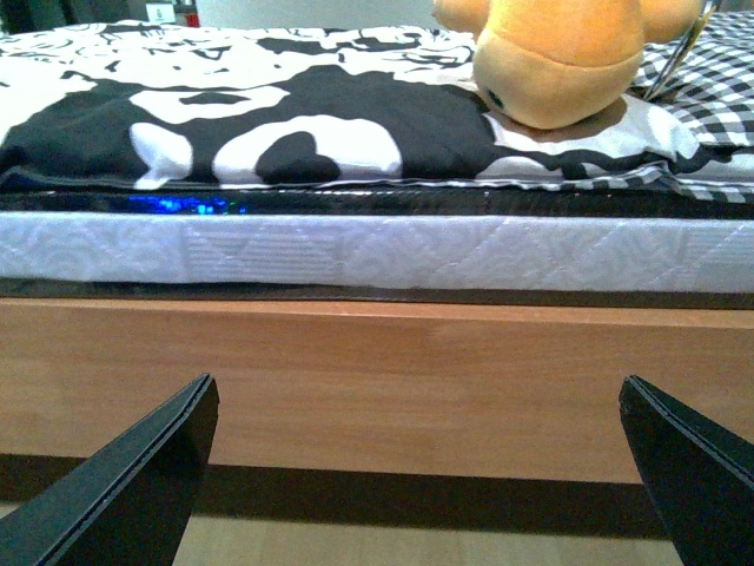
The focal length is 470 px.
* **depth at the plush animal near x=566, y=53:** 28.5cm
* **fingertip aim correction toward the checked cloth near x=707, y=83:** right 24.3cm, then up 2.8cm
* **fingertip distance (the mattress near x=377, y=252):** 22.0cm
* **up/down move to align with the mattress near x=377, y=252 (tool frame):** down 6.7cm
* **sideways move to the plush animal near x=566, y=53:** right 10.7cm
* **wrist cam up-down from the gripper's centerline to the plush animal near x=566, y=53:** up 5.1cm
